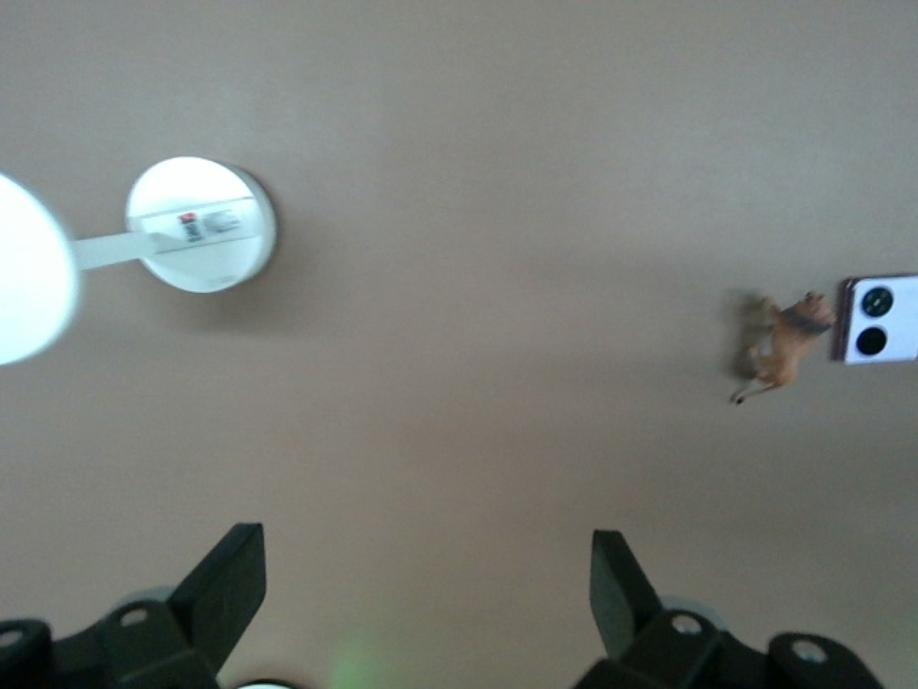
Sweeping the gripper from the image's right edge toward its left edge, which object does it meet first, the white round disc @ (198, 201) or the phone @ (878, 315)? the phone
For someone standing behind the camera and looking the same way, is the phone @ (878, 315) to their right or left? right
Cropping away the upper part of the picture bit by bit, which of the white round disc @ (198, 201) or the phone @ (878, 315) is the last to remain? the phone
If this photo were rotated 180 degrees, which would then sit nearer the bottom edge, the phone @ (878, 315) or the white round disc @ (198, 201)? the white round disc
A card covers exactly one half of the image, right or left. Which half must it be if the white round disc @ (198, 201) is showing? right
